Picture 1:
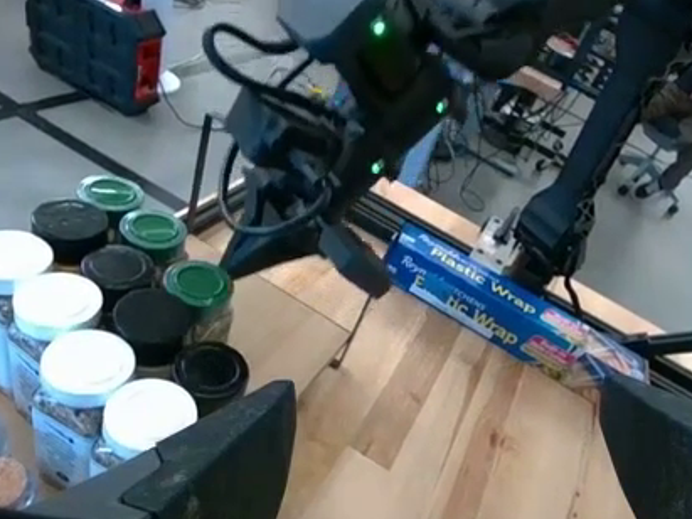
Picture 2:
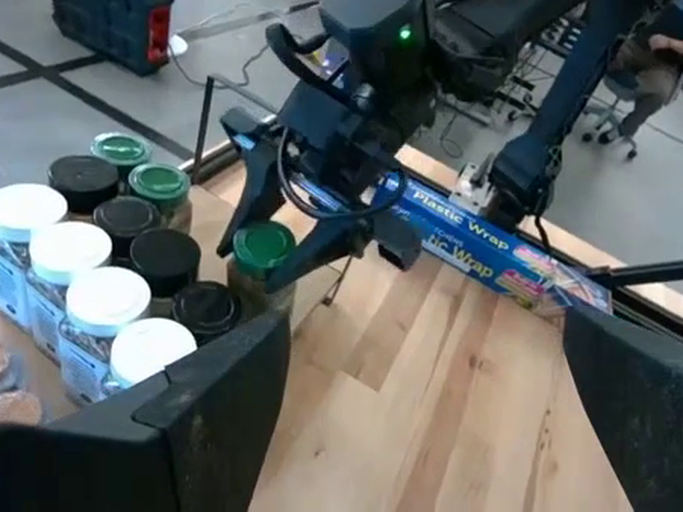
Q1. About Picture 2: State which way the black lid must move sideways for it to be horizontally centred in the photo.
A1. right

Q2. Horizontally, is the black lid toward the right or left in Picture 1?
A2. left

